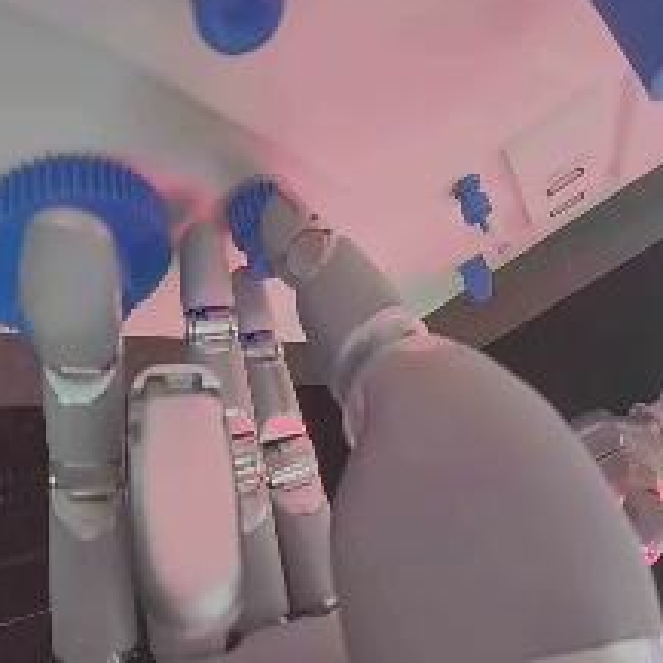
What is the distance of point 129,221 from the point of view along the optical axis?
0.103 metres

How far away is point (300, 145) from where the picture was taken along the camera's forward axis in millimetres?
108

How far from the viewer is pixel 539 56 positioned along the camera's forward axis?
11.1cm

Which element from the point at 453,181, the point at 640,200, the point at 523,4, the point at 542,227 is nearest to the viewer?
the point at 523,4

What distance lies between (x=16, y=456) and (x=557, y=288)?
0.878m

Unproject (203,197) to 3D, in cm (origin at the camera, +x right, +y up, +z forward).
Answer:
(-4.1, 3.4, 12.6)

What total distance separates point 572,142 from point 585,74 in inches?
1.70

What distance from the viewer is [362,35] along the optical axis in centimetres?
8.5

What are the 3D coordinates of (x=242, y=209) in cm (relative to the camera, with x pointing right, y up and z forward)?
(-2.8, 3.1, 12.6)

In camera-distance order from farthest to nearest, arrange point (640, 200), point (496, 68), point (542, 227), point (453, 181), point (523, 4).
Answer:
point (640, 200) > point (542, 227) > point (453, 181) > point (496, 68) > point (523, 4)

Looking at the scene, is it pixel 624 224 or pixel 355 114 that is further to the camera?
pixel 624 224

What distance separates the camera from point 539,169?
181 millimetres

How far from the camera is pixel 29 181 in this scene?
0.082 metres

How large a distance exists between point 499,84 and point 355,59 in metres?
0.059

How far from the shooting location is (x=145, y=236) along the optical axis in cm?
11.0

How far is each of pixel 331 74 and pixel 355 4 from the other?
18mm

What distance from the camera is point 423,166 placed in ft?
0.514

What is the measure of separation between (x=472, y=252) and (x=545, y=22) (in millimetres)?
177

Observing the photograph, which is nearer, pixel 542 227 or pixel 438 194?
pixel 438 194

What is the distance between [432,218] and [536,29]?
0.110 metres

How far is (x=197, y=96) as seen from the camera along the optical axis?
8.1cm

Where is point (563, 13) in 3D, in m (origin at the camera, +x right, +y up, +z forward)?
(0.065, 0.075, 0.094)

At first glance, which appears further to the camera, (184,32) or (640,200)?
(640,200)
